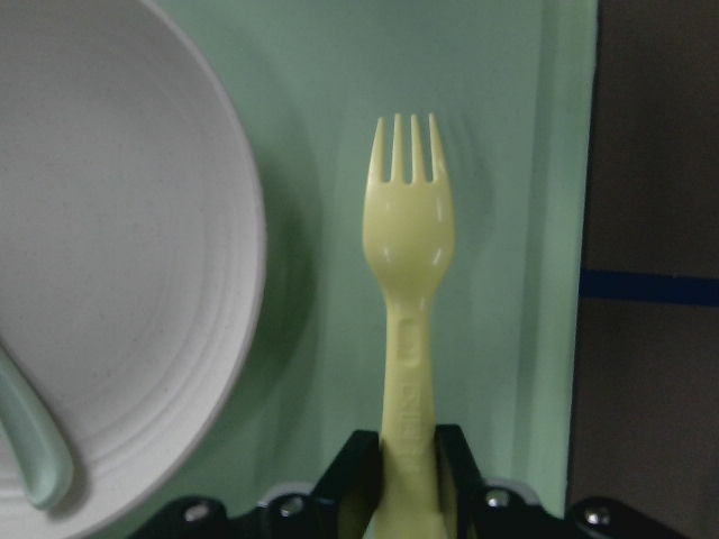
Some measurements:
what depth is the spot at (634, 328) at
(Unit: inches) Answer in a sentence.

The range from the camera to the spot at (634, 328) is 7.2 in.

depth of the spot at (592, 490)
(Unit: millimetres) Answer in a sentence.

From the viewpoint of this photo, the spot at (592, 490) is 182 mm away.

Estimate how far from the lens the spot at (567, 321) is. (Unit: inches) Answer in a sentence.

In this image, the depth of the spot at (567, 321) is roughly 6.9 in.

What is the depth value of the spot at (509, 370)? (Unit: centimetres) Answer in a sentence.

From where the picture was taken, the spot at (509, 370) is about 18.1 cm away.

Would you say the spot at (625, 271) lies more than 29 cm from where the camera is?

no

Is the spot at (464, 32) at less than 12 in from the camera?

yes

